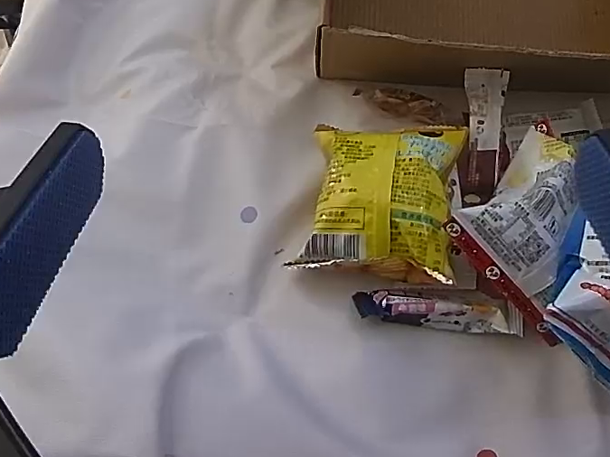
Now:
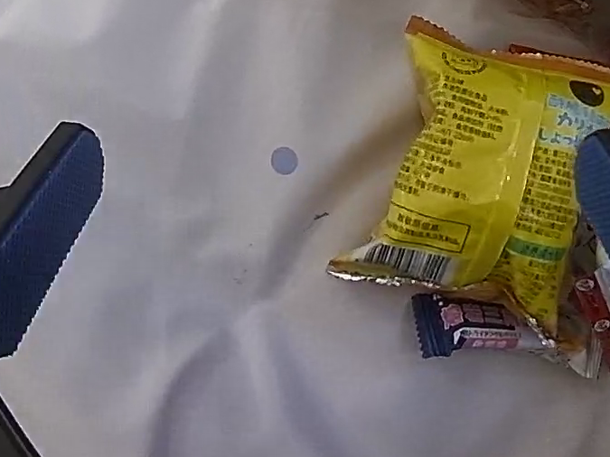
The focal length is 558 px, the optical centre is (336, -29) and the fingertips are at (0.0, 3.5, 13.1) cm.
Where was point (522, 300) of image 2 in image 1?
[418, 258]
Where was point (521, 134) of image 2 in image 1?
[385, 153]
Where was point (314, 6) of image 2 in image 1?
[257, 129]
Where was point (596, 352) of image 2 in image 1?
[513, 312]
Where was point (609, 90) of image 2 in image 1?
[446, 130]
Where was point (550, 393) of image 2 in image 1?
[492, 362]
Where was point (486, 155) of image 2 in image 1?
[366, 168]
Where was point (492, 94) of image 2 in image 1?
[364, 140]
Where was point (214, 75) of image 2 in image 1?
[199, 172]
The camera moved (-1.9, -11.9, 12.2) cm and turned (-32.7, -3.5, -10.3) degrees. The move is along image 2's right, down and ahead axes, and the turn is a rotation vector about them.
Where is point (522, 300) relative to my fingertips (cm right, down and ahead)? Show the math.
Same point in image 1: (418, 258)
Lens distortion: large, but it has little effect on this depth
Corrected for the turn = (418, 258) rotated by (32.7, 3.5, 10.3) degrees = (423, -69)
Parallax in y = -69 - 300 = -369 px
Pixels from centre = -69 - (-29) = -40 px
Depth = (focal length · move down - pixels from centre · move ahead) / parallax = (558 · (-11.9) - (-40) · 12.2) / (-369) = (-6640.2 - (-488)) / (-369) = -6152.2 / (-369) = 16.7 cm
Right of the camera ≈ 6.7 cm
Down from the camera ≈ 11.8 cm
Offset = (right, down, depth) - fingertips = (6.7, 11.8, 16.7) - (0.0, 3.5, 13.1) = (6.7, 8.3, 3.6) cm
If I closed now, would that point be between the fingertips? no
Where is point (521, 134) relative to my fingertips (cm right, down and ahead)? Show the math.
Same point in image 1: (385, 153)
Lens distortion: large, but it has little effect on this depth
Corrected for the turn = (385, 153) rotated by (32.7, 3.5, 10.3) degrees = (415, -164)
Parallax in y = -164 - 134 = -298 px
Pixels from centre = -164 - (-29) = -135 px
Depth = (focal length · move down - pixels from centre · move ahead) / parallax = (558 · (-11.9) - (-135) · 12.2) / (-298) = (-6640.2 - (-1647)) / (-298) = -4993.2 / (-298) = 16.8 cm
Right of the camera ≈ 6.0 cm
Down from the camera ≈ 5.2 cm
Offset = (right, down, depth) - fingertips = (6.0, 5.2, 16.8) - (0.0, 3.5, 13.1) = (6.0, 1.7, 3.7) cm
If I closed now, would that point be between the fingertips? no
